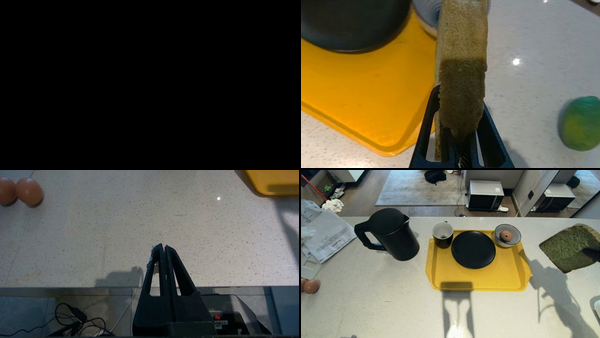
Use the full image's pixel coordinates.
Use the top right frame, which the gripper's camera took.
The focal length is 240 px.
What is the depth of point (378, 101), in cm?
36.2
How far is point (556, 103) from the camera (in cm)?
39.5
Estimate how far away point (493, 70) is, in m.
0.394
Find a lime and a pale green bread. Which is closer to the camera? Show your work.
Lime: at (584, 122), depth ≈ 33.3 cm
Pale green bread: at (462, 55), depth ≈ 7.9 cm
Comparison: 7.9 < 33.3
Closer to the camera: pale green bread
